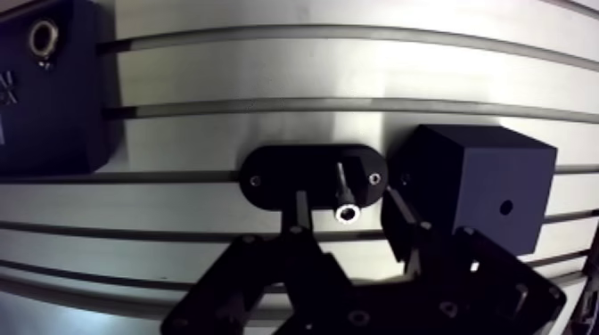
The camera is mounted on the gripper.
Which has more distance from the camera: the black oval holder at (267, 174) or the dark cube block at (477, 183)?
black oval holder
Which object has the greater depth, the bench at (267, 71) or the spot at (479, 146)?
bench at (267, 71)
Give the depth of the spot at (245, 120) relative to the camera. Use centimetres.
23.2
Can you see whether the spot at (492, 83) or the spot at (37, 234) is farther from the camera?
spot at (37, 234)
